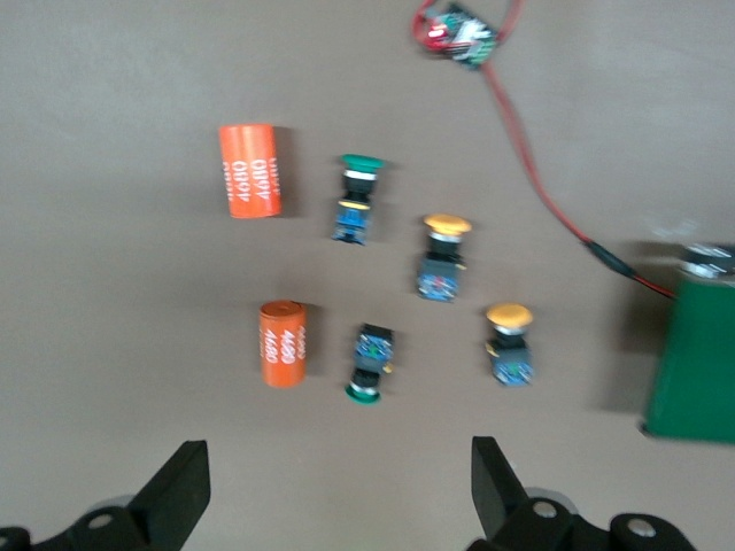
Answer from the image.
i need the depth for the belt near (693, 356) Along the camera's viewing axis, the belt near (693, 356) is 37.8 cm out.
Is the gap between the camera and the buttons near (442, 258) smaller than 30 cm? No
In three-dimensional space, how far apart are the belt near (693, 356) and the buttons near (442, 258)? Measured point to point, the belt near (693, 356) and the buttons near (442, 258) are 22.9 cm apart.
